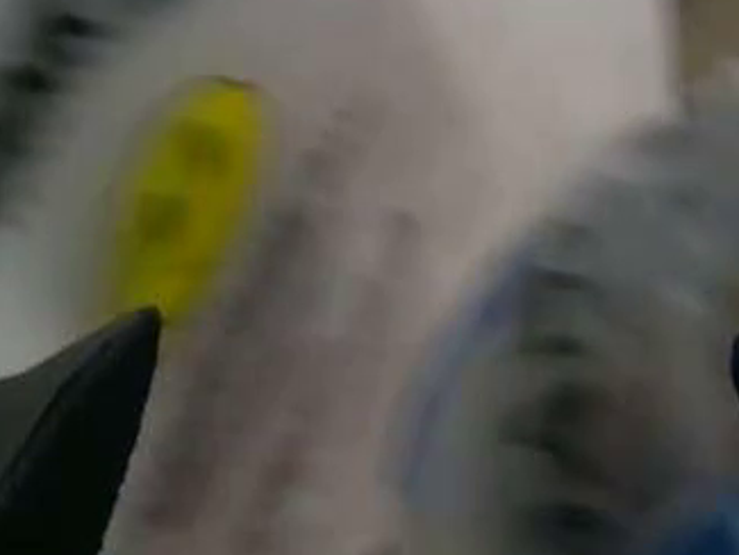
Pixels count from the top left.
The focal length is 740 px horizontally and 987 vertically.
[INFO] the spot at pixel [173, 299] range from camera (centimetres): 35.4
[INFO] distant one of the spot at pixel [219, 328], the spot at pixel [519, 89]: spot at pixel [519, 89]
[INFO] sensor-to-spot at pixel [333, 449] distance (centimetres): 42.9
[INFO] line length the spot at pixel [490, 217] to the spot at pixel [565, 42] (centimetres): 14.4
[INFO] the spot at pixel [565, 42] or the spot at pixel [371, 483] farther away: spot at pixel [565, 42]
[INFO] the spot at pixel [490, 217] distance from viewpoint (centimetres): 50.9
